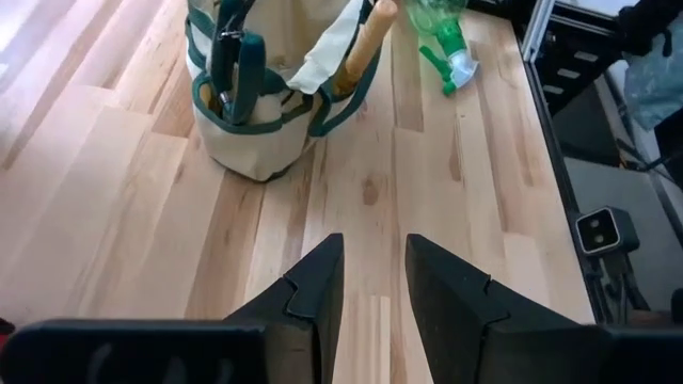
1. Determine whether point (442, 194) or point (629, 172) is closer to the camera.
point (442, 194)
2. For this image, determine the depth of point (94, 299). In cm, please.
27.1
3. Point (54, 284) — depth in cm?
27.0
